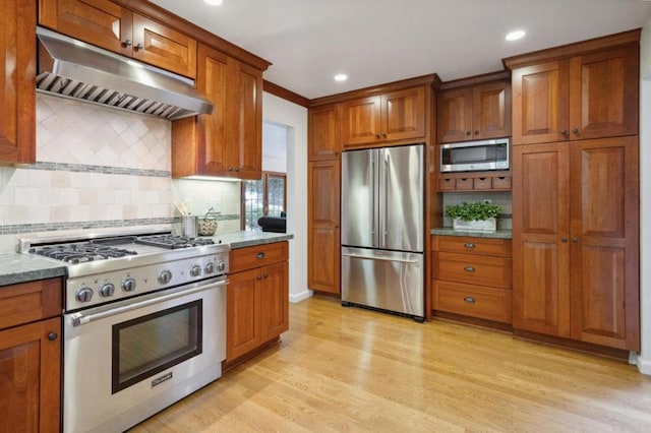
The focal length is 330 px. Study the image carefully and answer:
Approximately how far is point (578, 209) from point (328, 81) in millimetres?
2595

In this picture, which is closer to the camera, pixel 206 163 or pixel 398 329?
pixel 206 163

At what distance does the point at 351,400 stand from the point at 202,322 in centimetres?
105

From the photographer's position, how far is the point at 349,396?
2.07 meters

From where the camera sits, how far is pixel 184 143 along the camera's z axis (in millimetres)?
2484

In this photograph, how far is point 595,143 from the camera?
2600 mm

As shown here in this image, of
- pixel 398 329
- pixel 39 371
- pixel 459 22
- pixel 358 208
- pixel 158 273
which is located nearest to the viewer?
pixel 39 371

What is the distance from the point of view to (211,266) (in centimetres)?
210

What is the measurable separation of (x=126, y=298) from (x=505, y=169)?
131 inches

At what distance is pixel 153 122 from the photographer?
243 cm

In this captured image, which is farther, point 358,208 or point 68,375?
point 358,208

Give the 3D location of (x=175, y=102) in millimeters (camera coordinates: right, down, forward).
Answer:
(-967, -737, 2109)

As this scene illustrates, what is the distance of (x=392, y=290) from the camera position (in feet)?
11.6

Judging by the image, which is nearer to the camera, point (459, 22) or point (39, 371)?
point (39, 371)

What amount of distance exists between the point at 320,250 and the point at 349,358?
169cm

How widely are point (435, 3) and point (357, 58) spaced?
928 millimetres

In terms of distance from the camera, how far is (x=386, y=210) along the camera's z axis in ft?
11.7

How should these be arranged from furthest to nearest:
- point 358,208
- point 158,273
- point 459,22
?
point 358,208
point 459,22
point 158,273

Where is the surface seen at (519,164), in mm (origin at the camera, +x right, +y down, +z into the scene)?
(1726, -467, 2916)

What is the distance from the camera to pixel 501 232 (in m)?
3.29

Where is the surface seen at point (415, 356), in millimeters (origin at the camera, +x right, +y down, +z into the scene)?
(723, 1123, 2629)

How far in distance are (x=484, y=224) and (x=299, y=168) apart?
2.18 meters

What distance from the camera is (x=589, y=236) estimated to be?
8.63 feet
